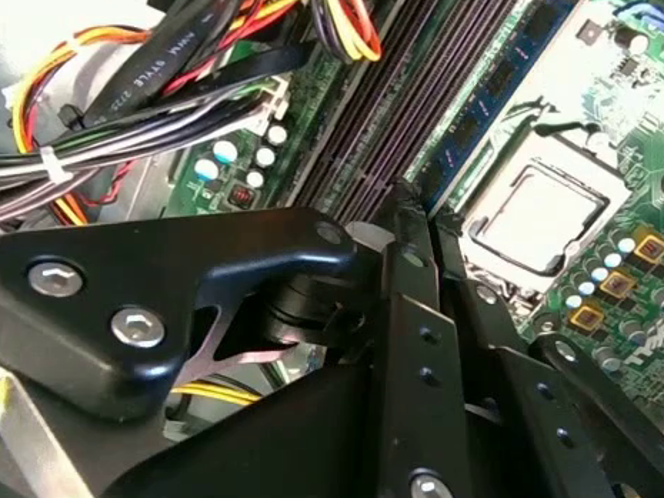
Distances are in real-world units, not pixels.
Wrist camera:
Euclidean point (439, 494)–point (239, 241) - 2 inches
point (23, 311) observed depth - 3 inches
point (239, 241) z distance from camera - 4 inches
